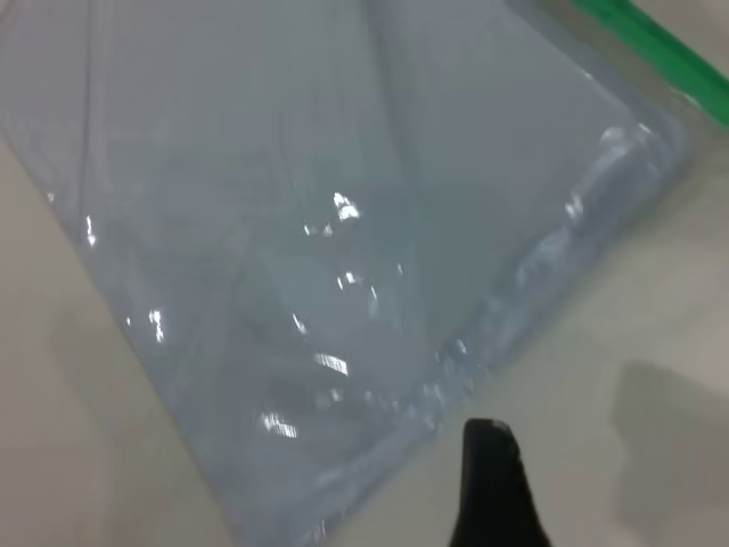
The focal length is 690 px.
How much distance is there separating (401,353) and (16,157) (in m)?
0.236

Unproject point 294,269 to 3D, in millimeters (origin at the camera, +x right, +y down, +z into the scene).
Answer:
(-25, -4, 273)

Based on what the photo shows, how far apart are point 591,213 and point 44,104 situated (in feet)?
0.880

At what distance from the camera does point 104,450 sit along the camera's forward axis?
330 millimetres

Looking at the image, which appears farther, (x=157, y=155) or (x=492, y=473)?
(x=157, y=155)

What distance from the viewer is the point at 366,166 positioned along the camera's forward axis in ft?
0.842

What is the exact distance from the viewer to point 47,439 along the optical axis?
35.2cm

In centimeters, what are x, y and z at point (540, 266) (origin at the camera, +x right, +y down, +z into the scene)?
(5.9, -0.4, 22.6)

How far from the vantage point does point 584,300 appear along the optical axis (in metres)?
0.220

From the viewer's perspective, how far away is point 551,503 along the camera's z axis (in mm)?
225

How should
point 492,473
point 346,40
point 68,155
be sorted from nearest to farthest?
point 492,473 → point 346,40 → point 68,155

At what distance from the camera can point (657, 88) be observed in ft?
0.689

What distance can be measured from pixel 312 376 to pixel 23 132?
0.677 ft

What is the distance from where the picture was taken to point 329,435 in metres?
0.266

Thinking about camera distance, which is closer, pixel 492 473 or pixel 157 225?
pixel 492 473

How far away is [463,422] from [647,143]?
108 mm

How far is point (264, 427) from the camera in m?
0.282

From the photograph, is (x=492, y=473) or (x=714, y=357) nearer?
(x=492, y=473)

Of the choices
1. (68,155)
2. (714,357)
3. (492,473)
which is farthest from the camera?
(68,155)

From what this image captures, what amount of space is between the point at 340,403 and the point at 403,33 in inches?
5.43

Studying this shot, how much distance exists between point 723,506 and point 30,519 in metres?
0.324

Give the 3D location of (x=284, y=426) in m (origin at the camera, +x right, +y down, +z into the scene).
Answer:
(-0.030, 0.059, 0.277)

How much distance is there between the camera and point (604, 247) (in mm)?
217
